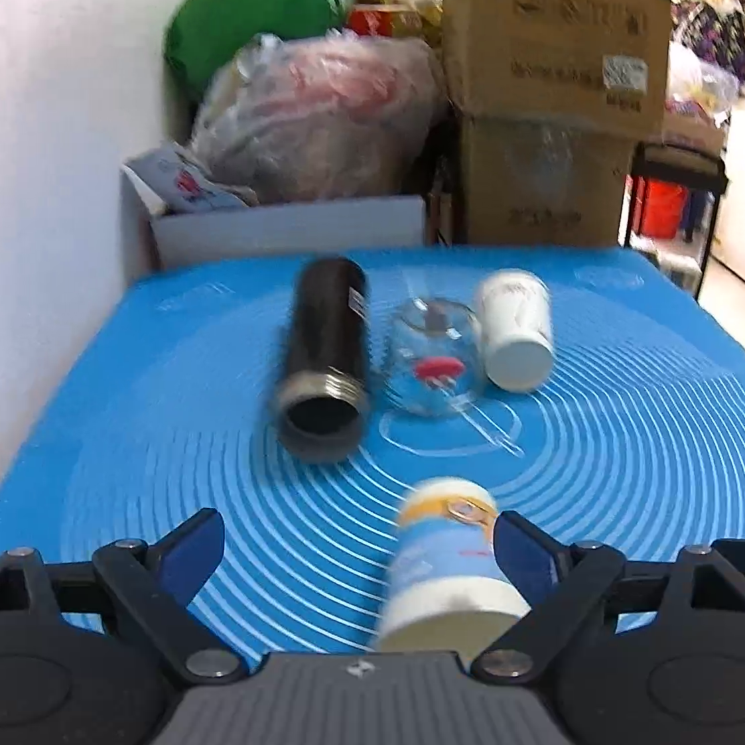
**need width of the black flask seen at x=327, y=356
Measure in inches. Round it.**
About 2 in

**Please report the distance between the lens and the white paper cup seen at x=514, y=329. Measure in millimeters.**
About 341 mm

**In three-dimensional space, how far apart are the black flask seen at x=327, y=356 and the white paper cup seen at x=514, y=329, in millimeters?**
About 136 mm

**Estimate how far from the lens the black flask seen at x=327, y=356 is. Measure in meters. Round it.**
About 0.31 m

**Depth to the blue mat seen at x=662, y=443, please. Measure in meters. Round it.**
About 0.31 m

